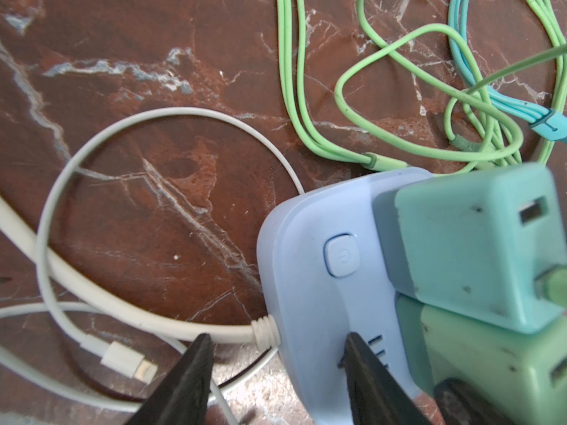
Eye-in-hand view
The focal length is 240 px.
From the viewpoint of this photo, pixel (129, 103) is 10.3 centimetres away.
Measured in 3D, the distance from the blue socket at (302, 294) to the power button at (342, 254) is 2.2 centimetres.
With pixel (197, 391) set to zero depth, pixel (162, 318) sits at 2.1 centimetres.
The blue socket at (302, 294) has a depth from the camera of 9.2 centimetres.
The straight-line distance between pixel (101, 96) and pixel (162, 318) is 9.2 centimetres.
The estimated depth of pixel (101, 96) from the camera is 10.0 centimetres.
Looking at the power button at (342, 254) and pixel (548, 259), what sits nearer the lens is pixel (548, 259).
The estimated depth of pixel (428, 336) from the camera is 9.0 centimetres.
